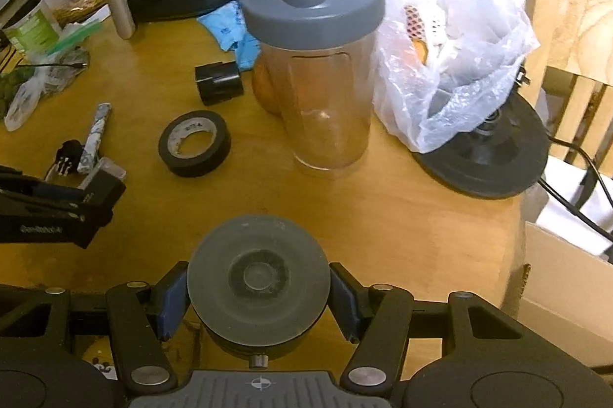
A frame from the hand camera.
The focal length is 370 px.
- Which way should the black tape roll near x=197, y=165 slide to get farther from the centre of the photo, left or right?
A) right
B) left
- B) left
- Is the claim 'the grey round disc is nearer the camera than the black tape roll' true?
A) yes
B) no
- A) yes
